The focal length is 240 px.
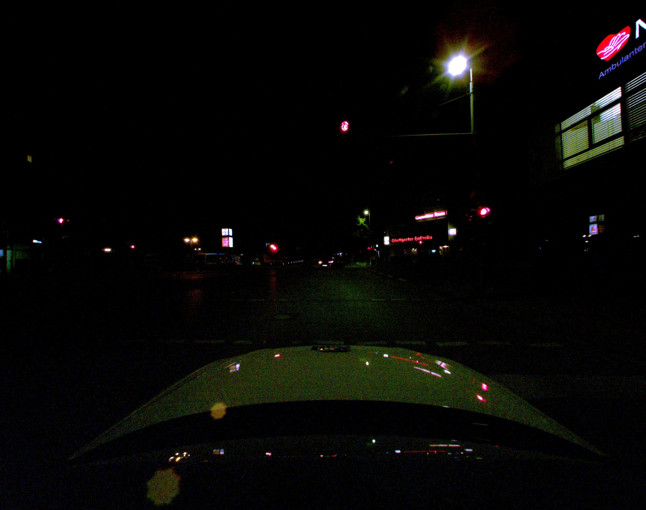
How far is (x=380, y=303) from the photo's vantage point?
7638 millimetres

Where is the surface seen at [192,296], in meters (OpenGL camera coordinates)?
(-5.43, -1.72, -9.70)

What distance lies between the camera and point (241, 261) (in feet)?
175

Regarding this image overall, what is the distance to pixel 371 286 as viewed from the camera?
1189 centimetres

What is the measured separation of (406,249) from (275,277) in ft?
101

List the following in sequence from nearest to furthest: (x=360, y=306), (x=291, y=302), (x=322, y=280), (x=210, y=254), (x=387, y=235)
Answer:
(x=360, y=306) → (x=291, y=302) → (x=322, y=280) → (x=387, y=235) → (x=210, y=254)

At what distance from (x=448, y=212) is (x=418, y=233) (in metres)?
5.29

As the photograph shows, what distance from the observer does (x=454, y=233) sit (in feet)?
106

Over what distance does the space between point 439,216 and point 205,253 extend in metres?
44.2

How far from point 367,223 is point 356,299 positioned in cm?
3343

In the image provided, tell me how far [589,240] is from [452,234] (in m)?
20.1

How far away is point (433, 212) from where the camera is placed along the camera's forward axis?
34.6 m

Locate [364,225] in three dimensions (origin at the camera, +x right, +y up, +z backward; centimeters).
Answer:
(589, 447, -3862)

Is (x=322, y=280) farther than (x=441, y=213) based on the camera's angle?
No

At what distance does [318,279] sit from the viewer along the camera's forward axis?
609 inches

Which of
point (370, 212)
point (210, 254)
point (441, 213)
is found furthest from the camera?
point (210, 254)

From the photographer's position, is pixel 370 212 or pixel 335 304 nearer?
pixel 335 304

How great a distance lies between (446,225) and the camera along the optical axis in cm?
3310

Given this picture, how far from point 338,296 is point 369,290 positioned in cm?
211

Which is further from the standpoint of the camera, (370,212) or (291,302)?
(370,212)

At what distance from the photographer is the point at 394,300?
817cm

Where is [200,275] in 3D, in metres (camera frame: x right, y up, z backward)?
(-12.10, -2.04, -23.05)

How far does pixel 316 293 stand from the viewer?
381 inches
